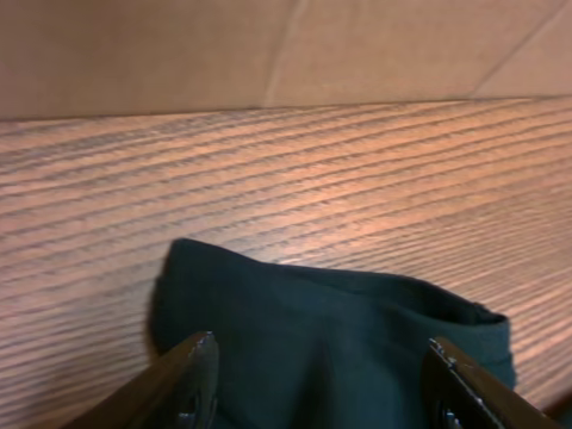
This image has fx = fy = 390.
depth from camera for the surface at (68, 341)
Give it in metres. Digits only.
0.146
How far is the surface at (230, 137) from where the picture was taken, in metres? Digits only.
0.195
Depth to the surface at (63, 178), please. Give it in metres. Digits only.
0.168
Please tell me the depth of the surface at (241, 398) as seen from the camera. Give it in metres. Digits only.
0.151
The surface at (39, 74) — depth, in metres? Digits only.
0.153
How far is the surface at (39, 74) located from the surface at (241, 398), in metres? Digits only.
0.144
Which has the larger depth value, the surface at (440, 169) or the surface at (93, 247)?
surface at (440, 169)
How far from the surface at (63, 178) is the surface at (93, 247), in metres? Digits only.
0.033
